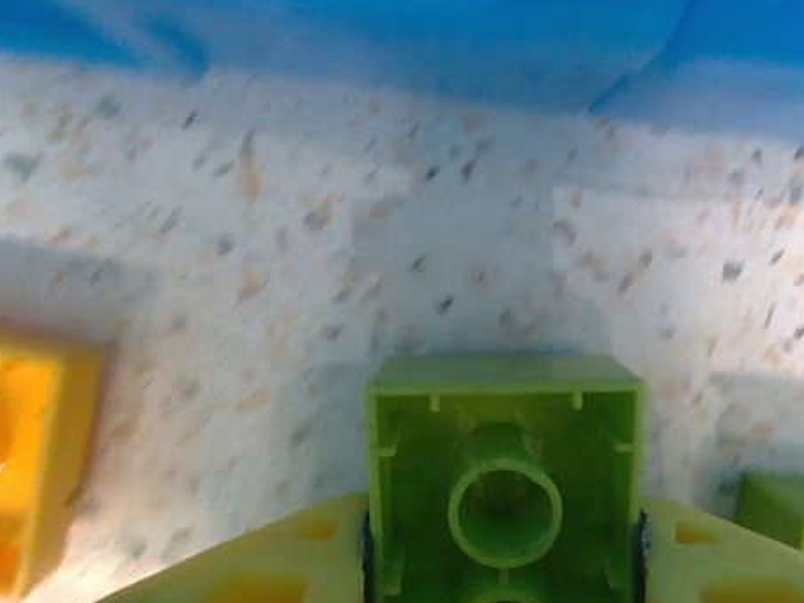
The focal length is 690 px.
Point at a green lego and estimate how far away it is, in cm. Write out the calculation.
Position in the image: (506, 458)
Edge pixels: (371, 533), (635, 533)
Span in the image = 635 − 371 = 264 px
Actual span ≈ 3.1 cm
Distance from the camera = focal length × actual span ÷ span in the image = 690 × 3.1 ÷ 264 = 8.1 cm
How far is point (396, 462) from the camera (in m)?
0.09
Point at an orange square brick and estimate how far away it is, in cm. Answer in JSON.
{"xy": [15, 396], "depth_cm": 8.8}
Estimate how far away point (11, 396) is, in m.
0.09
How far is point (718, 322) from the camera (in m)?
0.10
